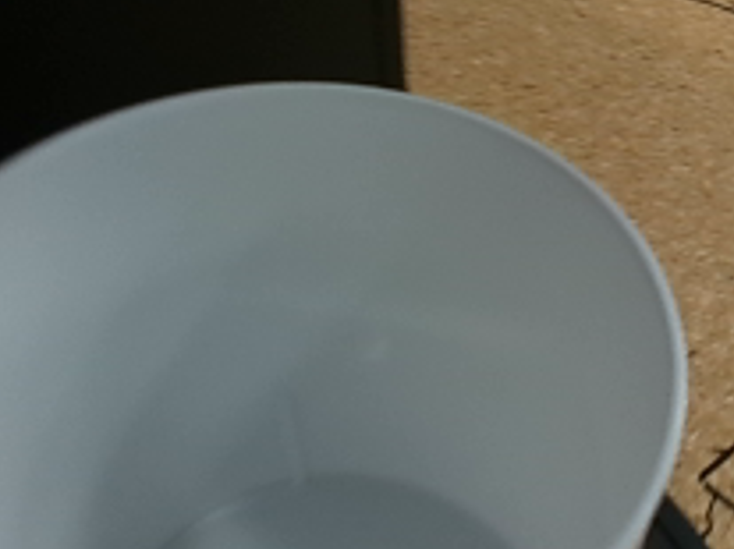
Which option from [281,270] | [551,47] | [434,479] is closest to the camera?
[281,270]

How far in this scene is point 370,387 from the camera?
0.490 feet

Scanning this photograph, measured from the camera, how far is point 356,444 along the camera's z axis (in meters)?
0.158

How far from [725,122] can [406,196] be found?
19.1 centimetres

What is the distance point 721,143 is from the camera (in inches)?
11.16

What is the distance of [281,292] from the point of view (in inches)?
5.39

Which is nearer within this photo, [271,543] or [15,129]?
[15,129]

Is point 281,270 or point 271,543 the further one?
point 271,543

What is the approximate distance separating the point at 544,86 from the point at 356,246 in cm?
18.7

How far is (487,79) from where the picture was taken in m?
0.309

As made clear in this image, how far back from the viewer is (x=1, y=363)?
11.6 centimetres

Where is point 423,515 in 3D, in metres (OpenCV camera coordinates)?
(0.008, 0.035, 0.159)

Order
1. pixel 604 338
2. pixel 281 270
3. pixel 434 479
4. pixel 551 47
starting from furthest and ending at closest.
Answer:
pixel 551 47
pixel 434 479
pixel 281 270
pixel 604 338

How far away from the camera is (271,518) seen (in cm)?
16.1

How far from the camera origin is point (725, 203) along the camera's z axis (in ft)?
0.876

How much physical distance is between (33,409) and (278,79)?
0.189 ft

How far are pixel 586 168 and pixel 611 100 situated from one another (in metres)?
0.030

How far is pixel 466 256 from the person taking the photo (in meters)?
0.126

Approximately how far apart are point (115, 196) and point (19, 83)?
0.021m

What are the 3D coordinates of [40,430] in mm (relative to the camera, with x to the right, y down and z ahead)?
(-37, 18, 124)

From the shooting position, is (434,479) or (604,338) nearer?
(604,338)

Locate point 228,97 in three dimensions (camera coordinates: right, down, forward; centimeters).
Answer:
(-1.5, -1.9, 11.7)

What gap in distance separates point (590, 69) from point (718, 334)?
0.103 m
